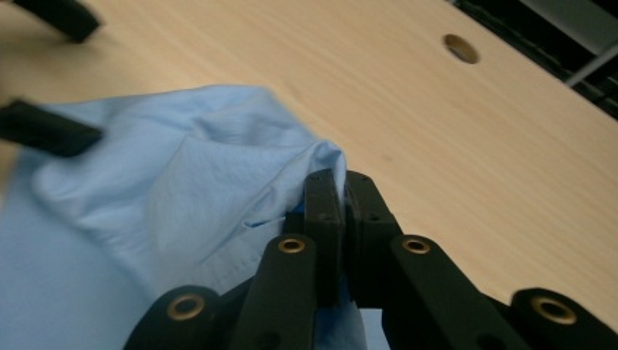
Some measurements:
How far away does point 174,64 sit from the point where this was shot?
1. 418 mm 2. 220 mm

2

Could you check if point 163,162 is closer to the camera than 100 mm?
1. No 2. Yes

1

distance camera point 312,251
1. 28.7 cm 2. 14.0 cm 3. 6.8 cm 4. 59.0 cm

3

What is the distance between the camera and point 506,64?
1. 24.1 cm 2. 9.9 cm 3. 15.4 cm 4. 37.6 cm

4

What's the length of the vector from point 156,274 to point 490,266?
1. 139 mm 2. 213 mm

2

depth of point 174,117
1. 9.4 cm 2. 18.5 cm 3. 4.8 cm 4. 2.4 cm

2

